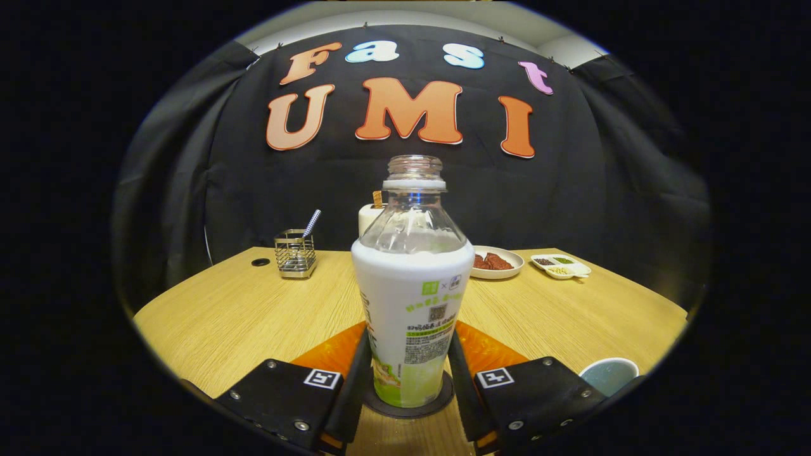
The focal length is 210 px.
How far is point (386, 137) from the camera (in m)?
0.560
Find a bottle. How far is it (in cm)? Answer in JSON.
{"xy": [412, 251], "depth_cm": 8.1}
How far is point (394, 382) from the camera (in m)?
0.108
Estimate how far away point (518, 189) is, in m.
0.645
